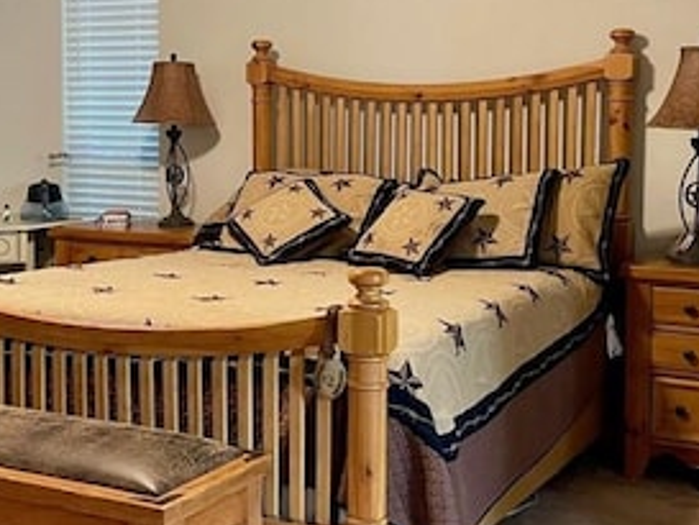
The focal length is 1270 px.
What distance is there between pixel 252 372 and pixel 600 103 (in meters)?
2.22

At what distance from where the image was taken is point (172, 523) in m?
2.47

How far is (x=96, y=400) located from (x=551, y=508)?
162cm

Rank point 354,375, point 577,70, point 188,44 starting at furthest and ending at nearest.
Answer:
1. point 188,44
2. point 577,70
3. point 354,375

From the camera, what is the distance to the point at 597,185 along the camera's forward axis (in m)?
4.40

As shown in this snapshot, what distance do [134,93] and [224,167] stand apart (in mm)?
604

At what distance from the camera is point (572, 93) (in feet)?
15.3

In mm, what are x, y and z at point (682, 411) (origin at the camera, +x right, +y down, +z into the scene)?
(1068, 475, 4215)

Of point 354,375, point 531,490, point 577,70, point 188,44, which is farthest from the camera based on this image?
point 188,44

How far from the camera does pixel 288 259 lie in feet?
14.3

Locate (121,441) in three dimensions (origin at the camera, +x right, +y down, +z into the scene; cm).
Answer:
(-48, 38, 268)

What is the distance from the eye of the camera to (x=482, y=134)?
4.83 meters

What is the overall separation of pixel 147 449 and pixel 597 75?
2.56m

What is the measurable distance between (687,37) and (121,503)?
287 centimetres

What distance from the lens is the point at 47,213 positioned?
5.67 m

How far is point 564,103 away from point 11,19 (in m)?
2.75

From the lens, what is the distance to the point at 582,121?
467 cm

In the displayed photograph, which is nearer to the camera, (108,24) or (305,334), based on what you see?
(305,334)

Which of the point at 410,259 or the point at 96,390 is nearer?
the point at 96,390

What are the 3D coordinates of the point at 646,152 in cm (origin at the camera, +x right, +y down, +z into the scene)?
(106, -39, 460)

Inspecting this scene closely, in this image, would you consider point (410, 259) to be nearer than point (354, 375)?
No

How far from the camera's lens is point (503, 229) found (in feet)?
14.0

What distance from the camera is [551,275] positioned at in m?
4.16
